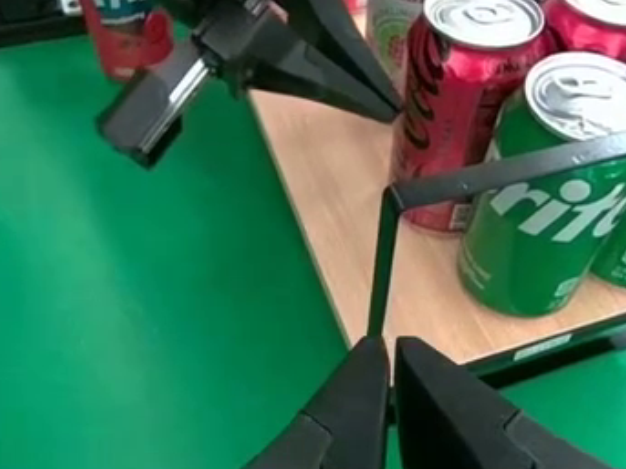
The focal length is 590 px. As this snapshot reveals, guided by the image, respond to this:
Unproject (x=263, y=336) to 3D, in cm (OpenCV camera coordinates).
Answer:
(-2.9, 6.0, 34.8)

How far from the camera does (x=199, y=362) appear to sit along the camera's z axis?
0.338 m

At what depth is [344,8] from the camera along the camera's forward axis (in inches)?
10.33

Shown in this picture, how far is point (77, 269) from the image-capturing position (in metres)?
0.381

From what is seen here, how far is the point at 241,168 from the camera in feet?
1.432

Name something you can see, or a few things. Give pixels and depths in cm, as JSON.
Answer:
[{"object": "red can", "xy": [438, 115], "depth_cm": 27.4}]

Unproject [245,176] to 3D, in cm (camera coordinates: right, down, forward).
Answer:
(-4.8, -4.2, 43.1)

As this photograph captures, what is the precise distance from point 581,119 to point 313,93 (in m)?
0.119

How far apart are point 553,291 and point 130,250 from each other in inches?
10.23

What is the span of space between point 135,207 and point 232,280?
0.095 metres

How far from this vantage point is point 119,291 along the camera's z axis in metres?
0.370

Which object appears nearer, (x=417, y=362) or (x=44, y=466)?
(x=417, y=362)

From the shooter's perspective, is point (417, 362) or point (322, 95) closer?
point (417, 362)

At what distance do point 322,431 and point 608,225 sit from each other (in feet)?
0.694

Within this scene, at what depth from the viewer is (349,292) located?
31.6 cm

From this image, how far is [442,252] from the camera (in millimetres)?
330

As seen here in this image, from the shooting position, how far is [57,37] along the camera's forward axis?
0.547m

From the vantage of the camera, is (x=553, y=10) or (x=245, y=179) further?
(x=245, y=179)
